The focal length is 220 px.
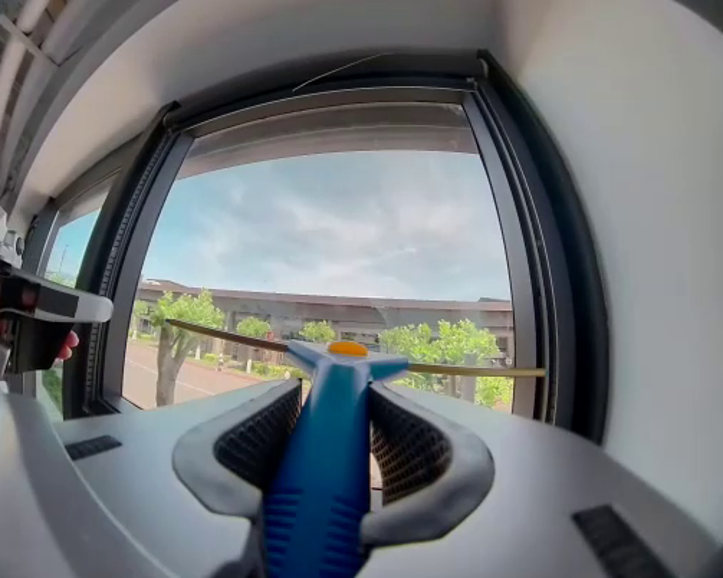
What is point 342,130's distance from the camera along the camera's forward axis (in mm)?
493

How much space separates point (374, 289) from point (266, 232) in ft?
0.973

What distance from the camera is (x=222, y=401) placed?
6.4 cm

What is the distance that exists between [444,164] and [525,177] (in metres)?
0.253

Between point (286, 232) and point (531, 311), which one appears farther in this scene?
point (286, 232)

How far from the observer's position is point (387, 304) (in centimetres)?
43.1

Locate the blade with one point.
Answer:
(457,370)

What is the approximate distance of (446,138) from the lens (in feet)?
1.520

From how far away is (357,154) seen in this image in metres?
0.495

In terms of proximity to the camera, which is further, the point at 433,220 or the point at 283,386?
the point at 433,220

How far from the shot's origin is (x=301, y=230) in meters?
0.484

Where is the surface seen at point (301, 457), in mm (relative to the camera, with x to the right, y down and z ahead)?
(-20, 60, 64)

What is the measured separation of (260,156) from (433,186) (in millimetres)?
476

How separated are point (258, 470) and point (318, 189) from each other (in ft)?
1.777

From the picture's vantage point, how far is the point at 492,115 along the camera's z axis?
30.0 centimetres

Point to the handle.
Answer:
(315,482)

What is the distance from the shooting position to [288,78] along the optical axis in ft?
1.092

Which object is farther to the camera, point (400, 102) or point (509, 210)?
point (400, 102)

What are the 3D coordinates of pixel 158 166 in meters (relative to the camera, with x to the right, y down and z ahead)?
(-0.518, -0.318, 0.367)
